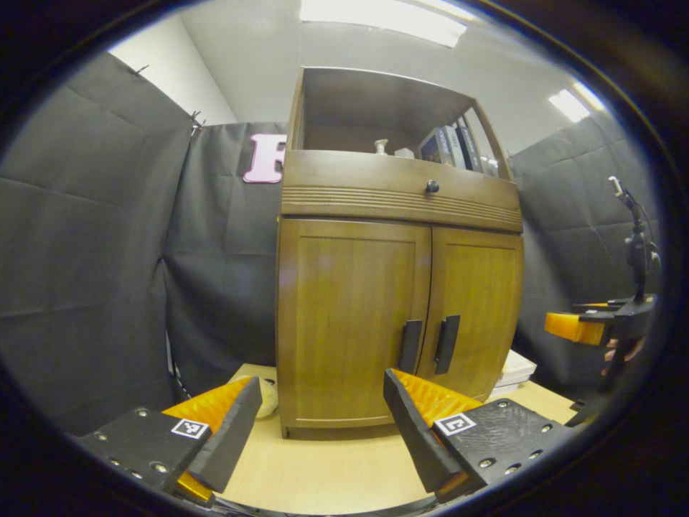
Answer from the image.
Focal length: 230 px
The spot at <463, 202> is it farther from camera than the spot at <245, 126>?
[1] Yes
[2] No
2
What's the z-distance of the spot at <160, 379> from the camera?
[1] 7.0in
[2] 16.2in
[3] 10.6in
[4] 24.5in
4
Need the camera-distance difference: the spot at <156, 312> minus the spot at <294, 289>.
[1] 13.4in
[2] 1.7in
[3] 3.4in
[4] 6.7in
1
